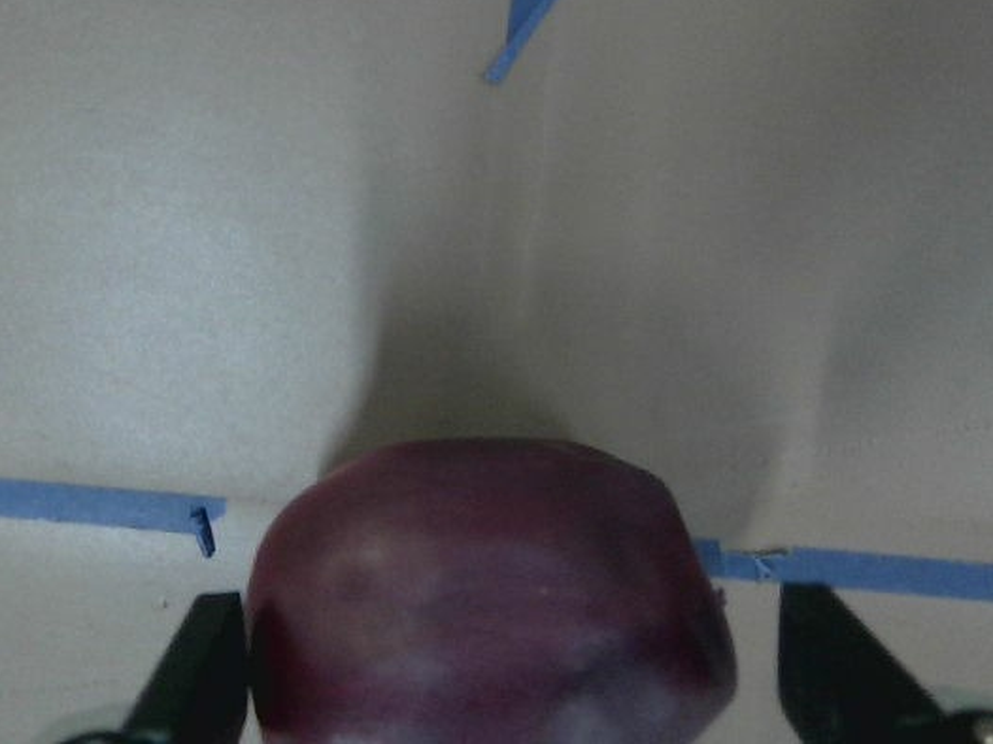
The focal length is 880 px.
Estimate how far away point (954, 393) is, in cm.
18.2
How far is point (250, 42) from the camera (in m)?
0.167
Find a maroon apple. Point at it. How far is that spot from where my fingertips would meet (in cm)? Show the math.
Where the fingertips would meet: at (506, 607), depth ≈ 16.0 cm
Maroon apple: at (469, 591), depth ≈ 14.4 cm
Ahead = object depth - fingertip depth = 14.4 - 16.0 = -1.6 cm
Right of the fingertips ≈ -0.7 cm
Down from the fingertips ≈ -0.8 cm
Distance = √(ahead² + right² + down²) = √((-1.6)² + (-0.7)² + (-0.8)²) = 1.9 cm
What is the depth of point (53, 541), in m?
0.200
